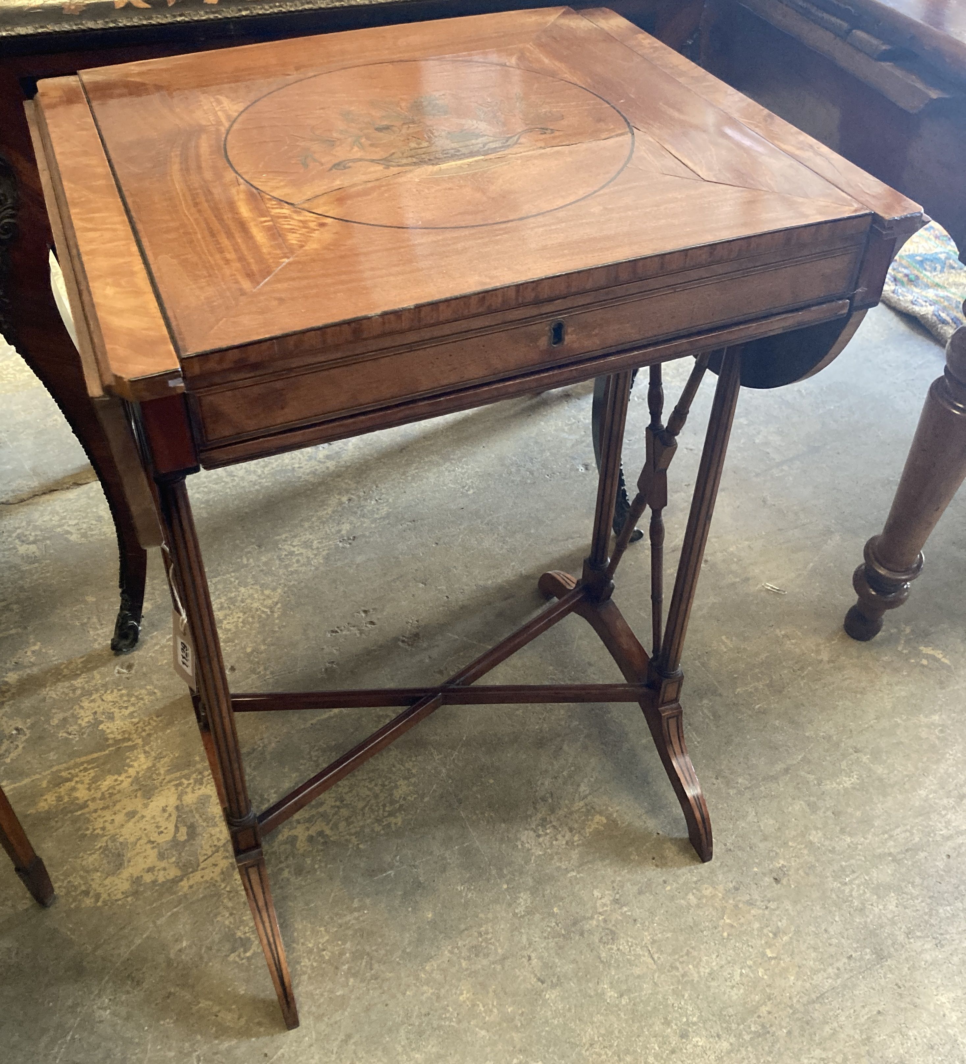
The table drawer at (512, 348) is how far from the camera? 94 cm
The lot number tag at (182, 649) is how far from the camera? 110 cm
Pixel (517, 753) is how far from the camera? 142 cm
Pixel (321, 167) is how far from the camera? 102 cm
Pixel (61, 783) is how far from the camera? 138 cm
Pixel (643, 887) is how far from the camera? 130 cm
